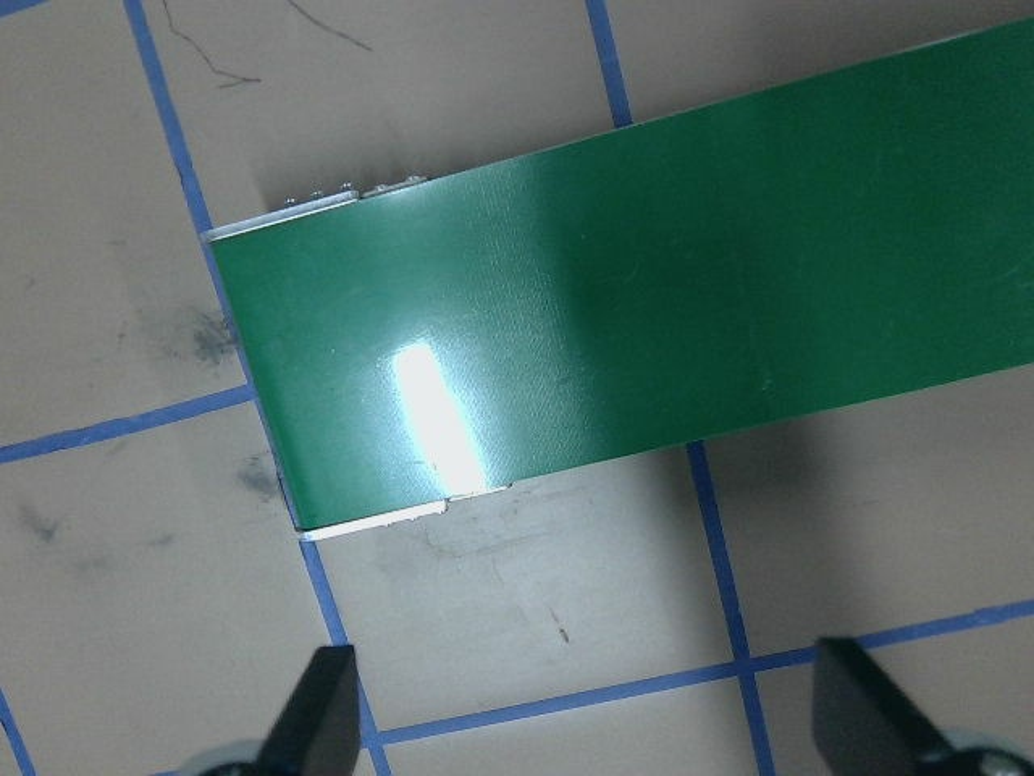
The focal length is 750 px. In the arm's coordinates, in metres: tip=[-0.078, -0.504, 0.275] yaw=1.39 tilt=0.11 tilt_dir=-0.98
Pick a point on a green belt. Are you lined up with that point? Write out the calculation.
Green belt: pixel (805, 246)
Where the gripper would land: (580, 431)
Offset right in the image ≈ 0.104 m
Offset up in the image ≈ 0.088 m
Image right, in the arm's axes = (cos(yaw), sin(yaw)) = (cos(1.39), sin(1.39)) = (0.180, 0.984)
Image up, in the arm's axes = (-sin(yaw), cos(yaw)) = (-0.984, 0.180)
Move = offset right * image right + offset up * image up = 0.104 * (0.180, 0.984) + 0.088 * (-0.984, 0.180) = (-0.068, 0.118) m
Goal = tip + move = (-0.078, -0.504) + (-0.068, 0.118) = (-0.146, -0.386) m
Length of the move = sqrt((-0.068)^2 + 0.118^2) = 0.136 m
Lined up (within 0.02 m)? 0.136 >= 0.02, so no
